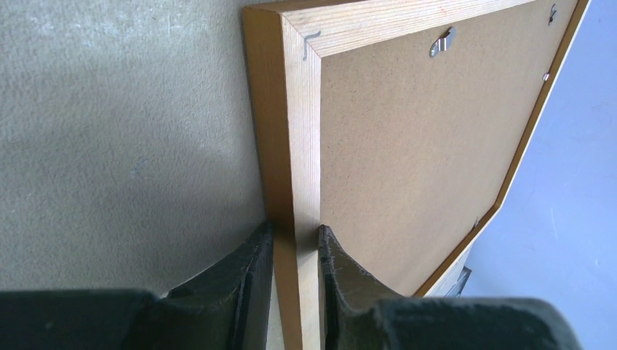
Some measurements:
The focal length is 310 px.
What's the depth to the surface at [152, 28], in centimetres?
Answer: Relative to the camera, the surface at [152, 28] sits at a depth of 8.3 centimetres.
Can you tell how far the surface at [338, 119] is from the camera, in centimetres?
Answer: In camera coordinates, the surface at [338, 119] has a depth of 13.9 centimetres.
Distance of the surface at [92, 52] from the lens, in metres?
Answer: The estimated depth of the surface at [92, 52] from the camera is 0.077 metres.
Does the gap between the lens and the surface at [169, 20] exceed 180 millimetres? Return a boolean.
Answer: False
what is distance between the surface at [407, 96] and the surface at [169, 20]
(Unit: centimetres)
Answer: Between the surface at [407, 96] and the surface at [169, 20], the distance is 12.8 centimetres.
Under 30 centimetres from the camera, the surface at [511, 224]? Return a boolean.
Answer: False
